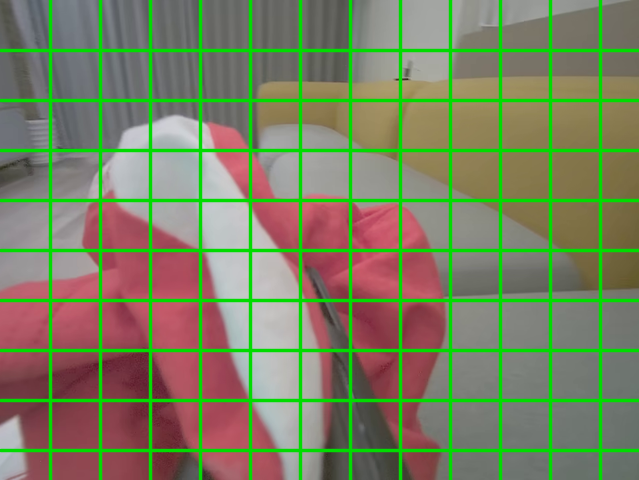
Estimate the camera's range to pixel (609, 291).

499 mm.

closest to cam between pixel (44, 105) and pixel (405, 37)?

Pixel (405, 37).

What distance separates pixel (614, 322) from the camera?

411 mm.

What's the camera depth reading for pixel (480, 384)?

299 mm.

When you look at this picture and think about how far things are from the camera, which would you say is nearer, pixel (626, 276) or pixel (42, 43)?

Pixel (626, 276).

